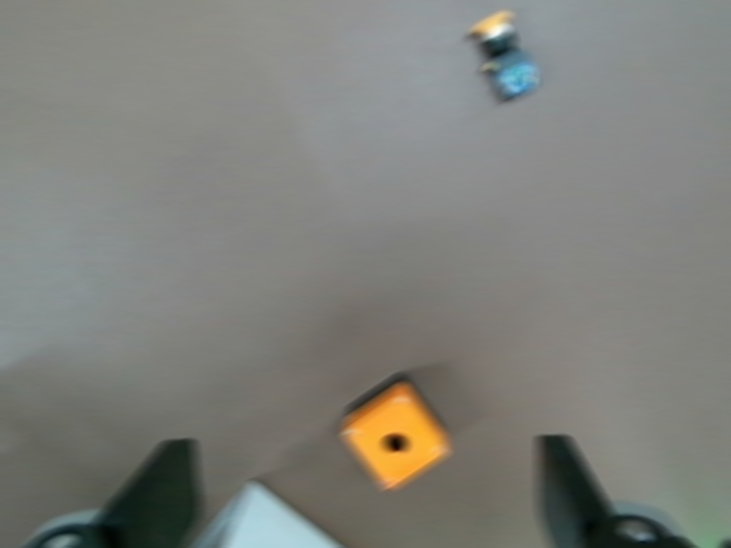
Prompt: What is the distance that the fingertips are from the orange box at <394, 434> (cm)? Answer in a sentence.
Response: It measures 44.8 cm.

